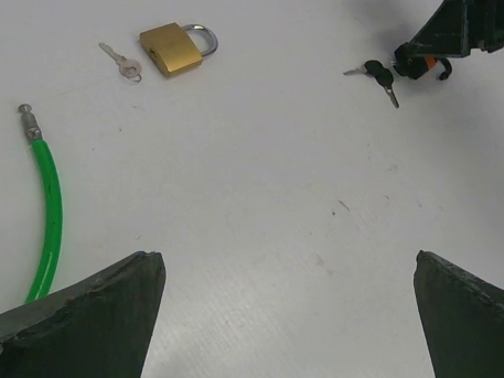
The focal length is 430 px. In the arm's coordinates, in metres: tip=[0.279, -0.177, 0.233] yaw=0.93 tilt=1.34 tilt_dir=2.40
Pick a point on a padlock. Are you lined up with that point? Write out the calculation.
Padlock: pixel (169, 44)
Spot straight below the gripper: (178, 341)
Offset right in the image ≈ -0.044 m
Offset up in the image ≈ 0.260 m
Image right, in the arm's axes = (cos(yaw), sin(yaw)) = (cos(0.93), sin(0.93)) = (0.598, 0.802)
Image up, in the arm's axes = (-sin(yaw), cos(yaw)) = (-0.802, 0.598)
Move = offset right × image right + offset up × image up = -0.044 × (0.598, 0.802) + 0.260 × (-0.802, 0.598) = (-0.235, 0.120) m
New position = tip + move = (0.279, -0.177) + (-0.235, 0.120) = (0.044, -0.057) m
Distance to move = √((-0.235)² + 0.120²) = 0.264 m
Lined up (within 0.02 m)? 0.264 ≥ 0.02, so no
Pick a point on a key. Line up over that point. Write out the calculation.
Key: pixel (129, 68)
Spot straight below the gripper: (178, 341)
Offset right in the image ≈ -0.074 m
Offset up in the image ≈ 0.235 m
Image right, in the arm's axes = (cos(yaw), sin(yaw)) = (cos(0.93), sin(0.93)) = (0.598, 0.802)
Image up, in the arm's axes = (-sin(yaw), cos(yaw)) = (-0.802, 0.598)
Move = offset right × image right + offset up × image up = -0.074 × (0.598, 0.802) + 0.235 × (-0.802, 0.598) = (-0.233, 0.081) m
New position = tip + move = (0.279, -0.177) + (-0.233, 0.081) = (0.046, -0.096) m
Distance to move = √((-0.233)² + 0.081²) = 0.247 m
Lined up before the move (within 0.02 m)? 0.247 ≥ 0.02, so no
